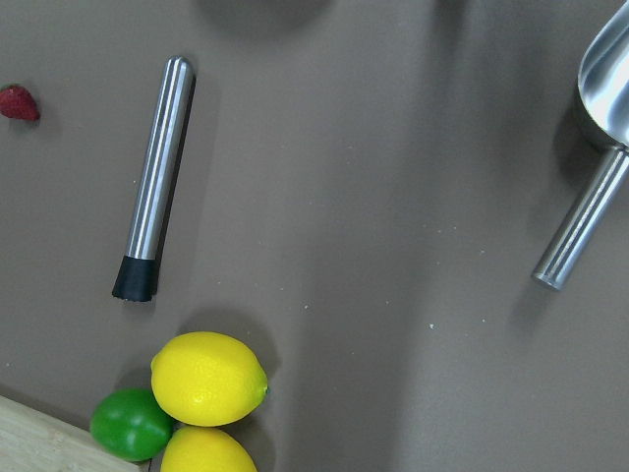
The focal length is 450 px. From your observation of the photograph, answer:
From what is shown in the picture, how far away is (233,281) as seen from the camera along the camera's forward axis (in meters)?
0.377

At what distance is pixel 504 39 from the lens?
33.3 centimetres

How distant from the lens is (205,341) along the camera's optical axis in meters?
0.335

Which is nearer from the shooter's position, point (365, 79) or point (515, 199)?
point (515, 199)

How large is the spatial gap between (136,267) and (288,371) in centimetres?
15.0

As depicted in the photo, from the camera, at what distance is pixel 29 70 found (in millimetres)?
435

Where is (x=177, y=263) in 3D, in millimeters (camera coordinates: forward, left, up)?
(390, 119, -24)

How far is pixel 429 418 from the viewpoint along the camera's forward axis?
13.24 inches

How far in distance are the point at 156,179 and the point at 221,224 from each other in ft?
0.212

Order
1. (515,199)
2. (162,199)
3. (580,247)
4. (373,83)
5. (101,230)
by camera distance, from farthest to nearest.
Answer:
(101,230)
(162,199)
(373,83)
(515,199)
(580,247)

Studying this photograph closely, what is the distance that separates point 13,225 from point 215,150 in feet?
0.719

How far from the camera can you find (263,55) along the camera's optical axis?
37.8 centimetres

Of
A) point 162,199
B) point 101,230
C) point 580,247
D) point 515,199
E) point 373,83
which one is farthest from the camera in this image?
point 101,230

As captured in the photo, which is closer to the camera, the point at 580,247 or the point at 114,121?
the point at 580,247

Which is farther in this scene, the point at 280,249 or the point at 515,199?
the point at 280,249

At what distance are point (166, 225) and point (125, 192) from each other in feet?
0.168

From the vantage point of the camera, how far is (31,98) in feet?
1.393

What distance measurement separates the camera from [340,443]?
0.352 m

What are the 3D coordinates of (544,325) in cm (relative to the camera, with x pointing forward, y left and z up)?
(32.0, -16.2, -6.4)

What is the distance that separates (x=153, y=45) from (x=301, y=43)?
137mm

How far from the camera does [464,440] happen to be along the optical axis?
33.0 cm

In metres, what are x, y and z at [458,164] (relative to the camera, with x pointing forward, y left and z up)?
(0.338, -0.106, 0.052)

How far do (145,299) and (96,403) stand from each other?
115mm
